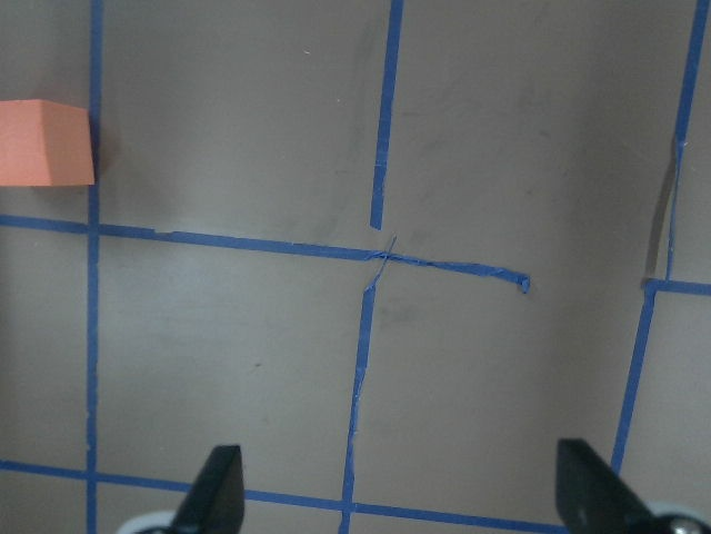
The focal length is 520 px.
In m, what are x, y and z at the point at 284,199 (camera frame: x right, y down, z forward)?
(-0.061, -0.058, 0.437)

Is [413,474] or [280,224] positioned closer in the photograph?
[280,224]

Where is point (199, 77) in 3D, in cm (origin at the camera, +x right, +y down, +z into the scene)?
(-12.9, -15.7, 42.3)

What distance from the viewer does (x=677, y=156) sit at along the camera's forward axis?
0.416m

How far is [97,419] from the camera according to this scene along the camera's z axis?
482 millimetres

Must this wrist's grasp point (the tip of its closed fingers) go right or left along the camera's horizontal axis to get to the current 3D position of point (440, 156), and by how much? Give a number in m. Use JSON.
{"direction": "right", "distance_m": 0.057}

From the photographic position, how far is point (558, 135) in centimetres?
41.7

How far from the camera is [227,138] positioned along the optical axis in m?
0.431

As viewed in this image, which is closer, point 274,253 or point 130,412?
point 274,253

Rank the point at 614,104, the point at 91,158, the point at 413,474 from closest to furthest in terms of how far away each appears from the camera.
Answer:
the point at 614,104 → the point at 91,158 → the point at 413,474

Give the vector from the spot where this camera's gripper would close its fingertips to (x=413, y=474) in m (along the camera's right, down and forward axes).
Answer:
(0.040, 0.132, 0.315)

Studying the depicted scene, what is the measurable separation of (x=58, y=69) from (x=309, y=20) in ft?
0.702

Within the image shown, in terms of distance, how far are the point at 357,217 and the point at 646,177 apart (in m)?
0.238

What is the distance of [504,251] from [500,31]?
176mm

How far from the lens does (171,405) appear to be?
47.5 centimetres

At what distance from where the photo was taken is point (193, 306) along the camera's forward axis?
45.8 cm

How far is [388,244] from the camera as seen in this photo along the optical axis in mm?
440

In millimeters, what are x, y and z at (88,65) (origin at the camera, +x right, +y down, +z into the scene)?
(-223, -169, 426)

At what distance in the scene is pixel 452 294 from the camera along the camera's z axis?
1.459ft

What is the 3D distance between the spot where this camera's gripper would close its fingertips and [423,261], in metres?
0.291

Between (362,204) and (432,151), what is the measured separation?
72 mm

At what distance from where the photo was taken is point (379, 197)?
43.3 centimetres

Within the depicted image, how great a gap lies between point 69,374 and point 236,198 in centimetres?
22.9

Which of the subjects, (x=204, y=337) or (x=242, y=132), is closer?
(x=242, y=132)

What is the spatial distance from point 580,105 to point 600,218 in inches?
3.68

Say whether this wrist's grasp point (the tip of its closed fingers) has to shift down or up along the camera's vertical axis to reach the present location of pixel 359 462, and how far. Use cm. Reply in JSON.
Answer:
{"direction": "down", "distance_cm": 12.1}

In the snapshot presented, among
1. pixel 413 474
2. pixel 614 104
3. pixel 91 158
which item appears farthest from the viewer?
pixel 413 474
